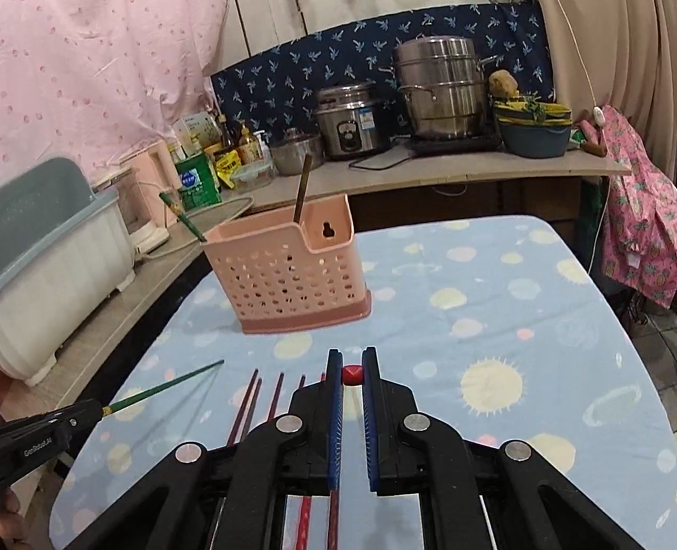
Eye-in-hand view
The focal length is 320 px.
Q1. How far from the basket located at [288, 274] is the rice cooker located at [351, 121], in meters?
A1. 0.783m

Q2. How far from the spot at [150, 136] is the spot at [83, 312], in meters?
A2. 0.760m

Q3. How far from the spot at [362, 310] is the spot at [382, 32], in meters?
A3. 1.145m

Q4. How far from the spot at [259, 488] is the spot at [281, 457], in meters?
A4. 0.014m

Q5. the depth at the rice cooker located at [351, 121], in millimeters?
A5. 979mm

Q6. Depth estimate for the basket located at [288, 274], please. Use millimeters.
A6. 382mm

